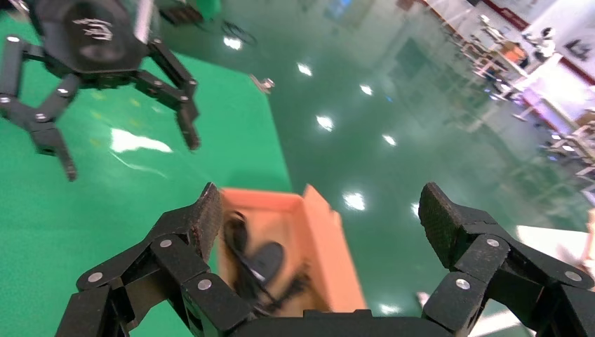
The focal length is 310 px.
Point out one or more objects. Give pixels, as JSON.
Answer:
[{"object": "box", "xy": [323, 246]}]

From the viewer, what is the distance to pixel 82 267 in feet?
1.501
